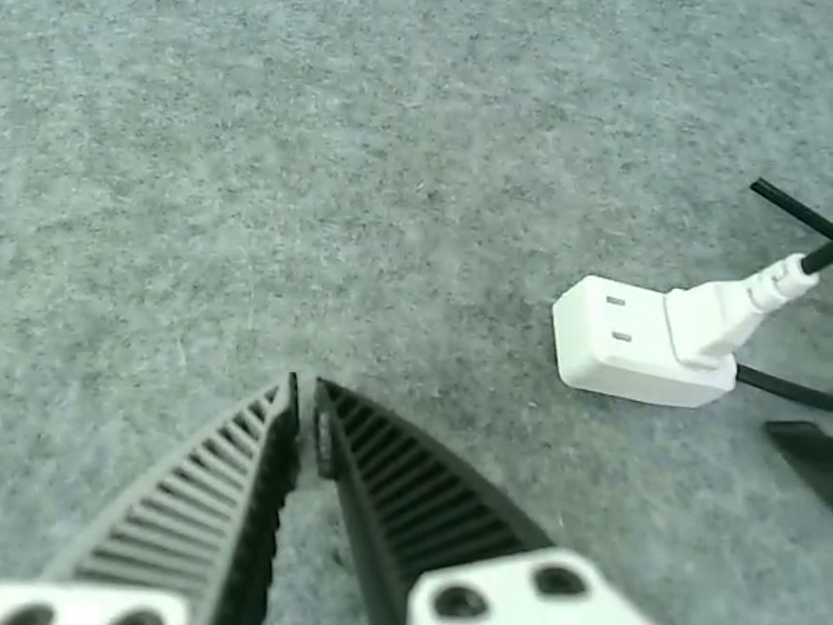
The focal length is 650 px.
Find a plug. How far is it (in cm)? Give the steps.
Pixel: (613, 345)
Edge pixels: (632, 398), (655, 291)
Span in the image = sqrt((655 - 632)**2 + (398 - 291)**2) = 109 px
Real span ~ 3.3 cm
Depth = focal length * real span / span in the image = 650 * 3.3 / 109 = 19.7 cm
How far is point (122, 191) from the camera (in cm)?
21.5
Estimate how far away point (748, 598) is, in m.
0.178
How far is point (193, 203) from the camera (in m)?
0.217
